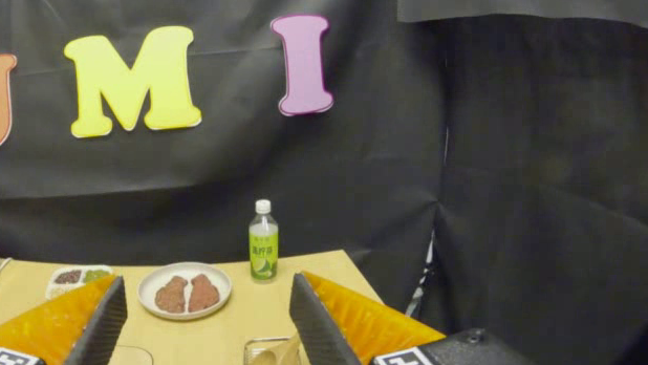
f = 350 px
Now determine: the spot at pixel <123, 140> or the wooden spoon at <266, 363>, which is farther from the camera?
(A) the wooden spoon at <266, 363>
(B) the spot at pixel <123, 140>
B

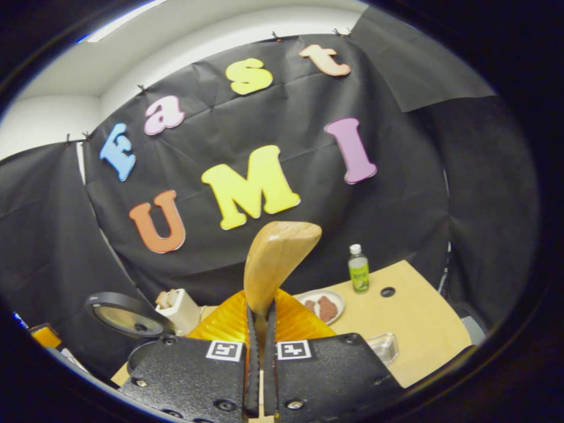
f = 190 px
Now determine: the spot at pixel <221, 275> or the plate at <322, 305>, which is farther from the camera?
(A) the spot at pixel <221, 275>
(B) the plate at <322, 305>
A

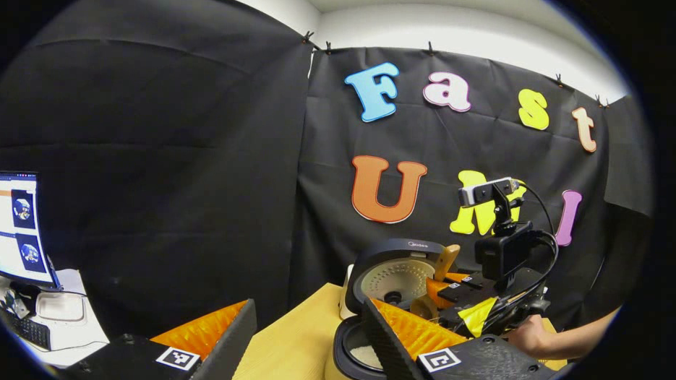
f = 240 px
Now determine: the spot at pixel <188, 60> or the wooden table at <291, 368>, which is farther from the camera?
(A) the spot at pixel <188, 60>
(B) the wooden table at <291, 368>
A

